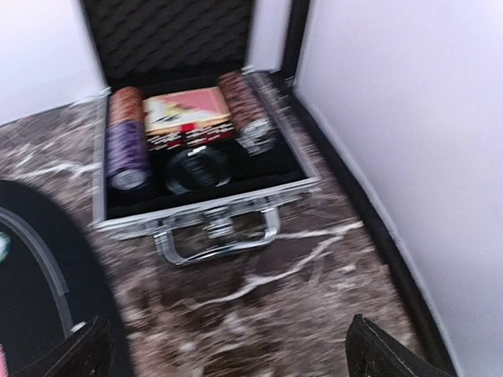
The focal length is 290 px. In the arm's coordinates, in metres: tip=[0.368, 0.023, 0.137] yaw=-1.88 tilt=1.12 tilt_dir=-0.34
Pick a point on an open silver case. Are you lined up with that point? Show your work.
Open silver case: pixel (212, 212)
Going straight down, the gripper lands at: (218, 365)
Offset right in the picture ~ -0.008 m
Offset up in the picture ~ 0.121 m
Picture right, in the arm's axes = (cos(yaw), sin(yaw)) = (cos(-1.88), sin(-1.88)) = (-0.304, -0.953)
Picture up, in the arm's axes = (-sin(yaw), cos(yaw)) = (0.953, -0.304)
Move = offset right * picture right + offset up * picture up = -0.008 * (-0.304, -0.953) + 0.121 * (0.953, -0.304) = (0.118, -0.029) m
Goal = tip + move = (0.368, 0.023) + (0.118, -0.029) = (0.486, -0.006) m
Distance to move = sqrt(0.118**2 + (-0.029)**2) = 0.122 m
Lined up (within 0.02 m)? 0.122 >= 0.02, so no
